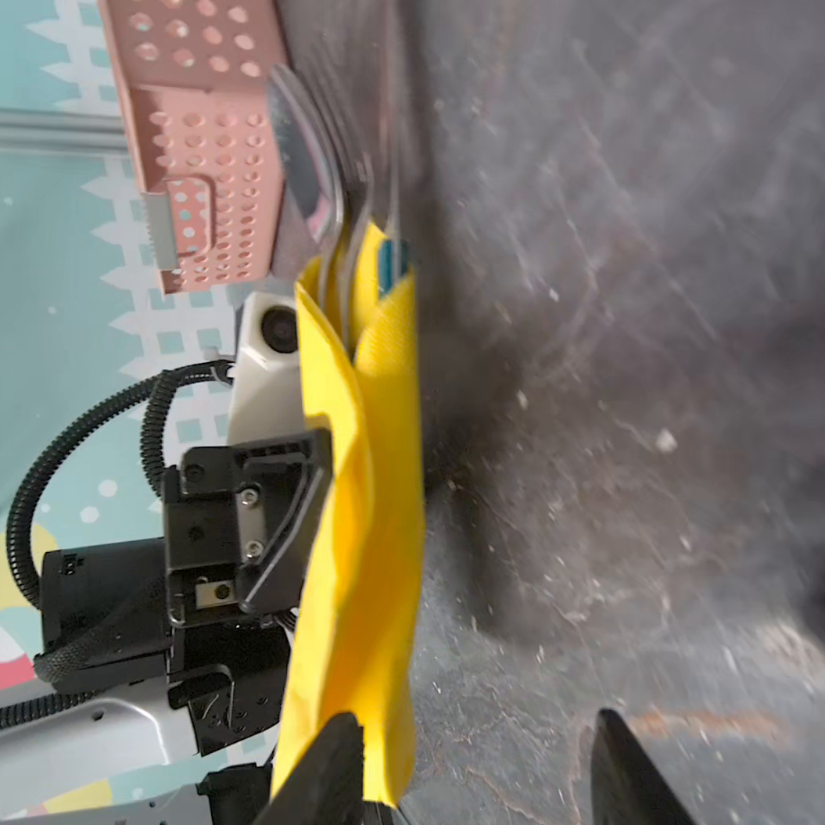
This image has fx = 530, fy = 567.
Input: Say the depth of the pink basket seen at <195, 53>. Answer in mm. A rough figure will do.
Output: Close to 259 millimeters.
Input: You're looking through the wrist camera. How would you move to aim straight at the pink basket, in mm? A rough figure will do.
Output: Move 135 millimeters to the left and 134 millimeters up.
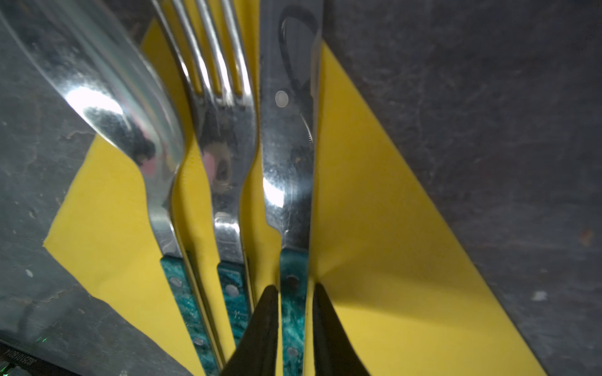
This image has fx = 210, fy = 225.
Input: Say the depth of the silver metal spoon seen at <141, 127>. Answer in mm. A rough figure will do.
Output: Close to 66 millimeters.
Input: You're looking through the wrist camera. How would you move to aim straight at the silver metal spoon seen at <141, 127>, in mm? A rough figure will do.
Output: Move 47 millimeters to the left and 72 millimeters up.
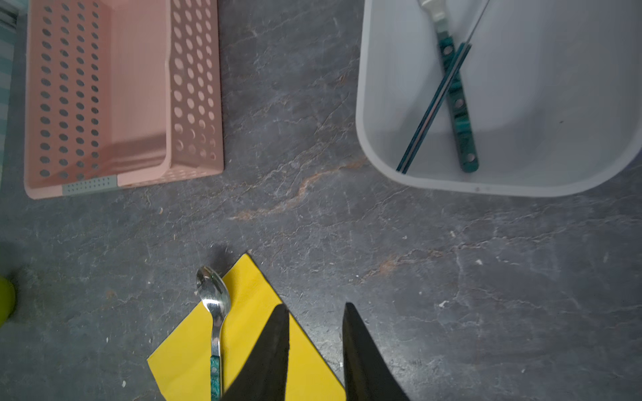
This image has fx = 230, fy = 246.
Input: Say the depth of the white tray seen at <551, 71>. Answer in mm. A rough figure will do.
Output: Close to 183 millimeters.
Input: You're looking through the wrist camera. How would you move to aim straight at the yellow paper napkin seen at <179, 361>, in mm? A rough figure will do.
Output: Move 165 millimeters to the left and 211 millimeters down.
